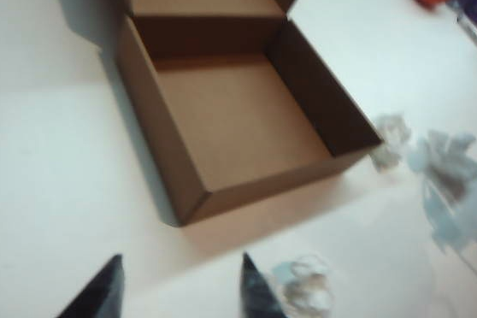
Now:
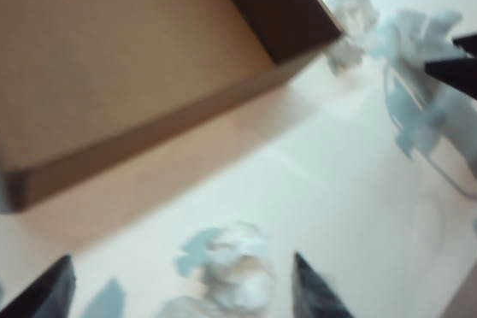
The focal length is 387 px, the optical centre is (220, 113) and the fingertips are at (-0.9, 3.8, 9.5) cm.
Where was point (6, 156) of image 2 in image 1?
[204, 182]
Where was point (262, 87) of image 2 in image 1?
[325, 171]
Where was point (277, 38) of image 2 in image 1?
[335, 141]
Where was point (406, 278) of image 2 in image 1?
out of view
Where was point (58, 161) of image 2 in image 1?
[222, 191]
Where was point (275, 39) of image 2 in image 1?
[333, 141]
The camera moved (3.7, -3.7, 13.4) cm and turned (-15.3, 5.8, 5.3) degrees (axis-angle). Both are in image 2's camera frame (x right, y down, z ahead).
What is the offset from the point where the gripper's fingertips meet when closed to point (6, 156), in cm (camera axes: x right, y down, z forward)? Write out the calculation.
Match in image 1: (204, 182)
Lens distortion: small
Corrected for the turn = (204, 182) rotated by (15.3, -5.8, -5.3) degrees = (166, 81)
Disparity in x = 166 - 6 = 160 px
Pixels from centre = 166 - 220 = -54 px
Depth = (focal length × move right - pixels from centre × move ahead) / disparity = (387 × 3.7 - (-54) × 13.4) / 160 = (1431.9 - (-723.6)) / 160 = 2155.5 / 160 = 13.5 cm
Right of the camera = (x - centre x) × depth / focal length = (6 - 220) × 13.5 / 387 = -7.5 cm
Down from the camera = (y - centre y) × depth / focal length = (156 - 113) × 13.5 / 387 = 1.5 cm
From the fingertips = (right, down, depth) - fingertips = (-7.5, 1.5, 13.5) - (-0.9, 3.8, 9.5) = (-6.6, -2.3, 4.0) cm
Would the fingertips close on that exact spot? no
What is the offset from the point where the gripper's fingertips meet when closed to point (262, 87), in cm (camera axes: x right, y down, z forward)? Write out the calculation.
Match in image 1: (325, 171)
Lens distortion: small
Corrected for the turn = (325, 171) rotated by (15.3, -5.8, -5.3) degrees = (284, 59)
Disparity in y = 59 - 87 = -28 px
Pixels from centre = 59 - 113 = -54 px
Depth = (focal length × move down - pixels from centre × move ahead) / disparity = (387 × (-3.7) - (-54) × 13.4) / (-28) = (-1431.9 - (-723.6)) / (-28) = -708.3 / (-28) = 25.3 cm
Right of the camera = (x - centre x) × depth / focal length = (262 - 220) × 25.3 / 387 = 2.7 cm
Down from the camera = (y - centre y) × depth / focal length = (87 - 113) × 25.3 / 387 = -1.7 cm
From the fingertips = (right, down, depth) - fingertips = (2.7, -1.7, 25.3) - (-0.9, 3.8, 9.5) = (3.6, -5.5, 15.8) cm
Would the fingertips close on that exact spot? no
